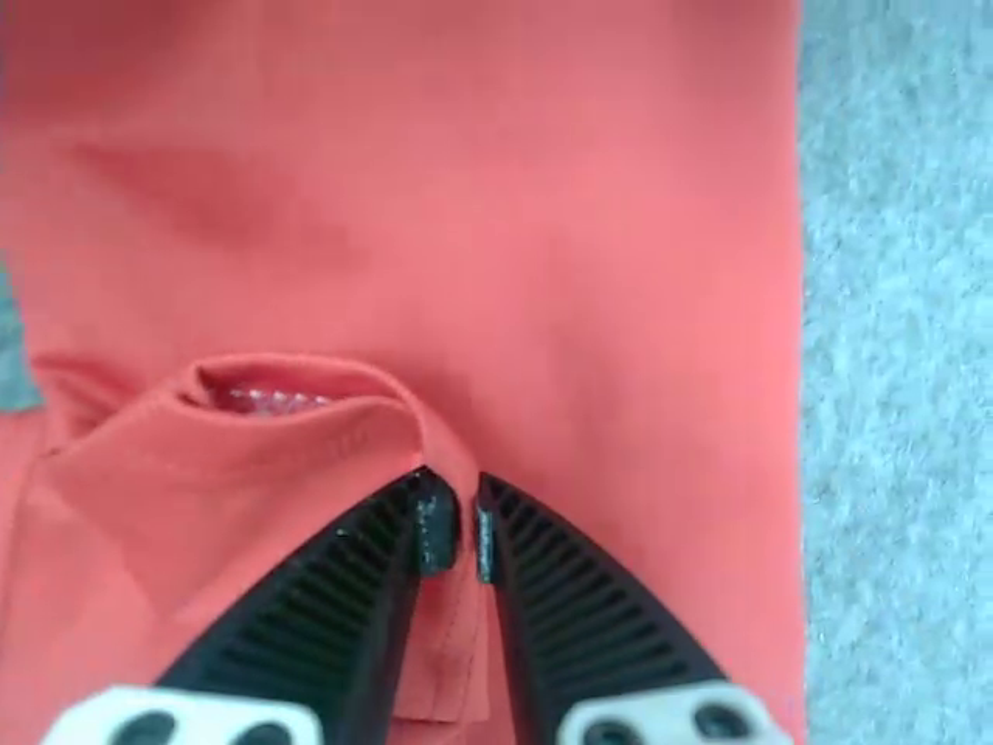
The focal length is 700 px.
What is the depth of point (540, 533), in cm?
11.5
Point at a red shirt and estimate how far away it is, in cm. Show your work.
Location: (466, 187)
Edge pixels: (34, 371), (796, 371)
Size in the image = 796 − 34 = 762 px
Real size ≈ 15.9 cm
Depth = focal length × real size ÷ size in the image = 700 × 15.9 ÷ 762 = 14.6 cm
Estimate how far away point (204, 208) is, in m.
0.126
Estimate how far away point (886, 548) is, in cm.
21.1
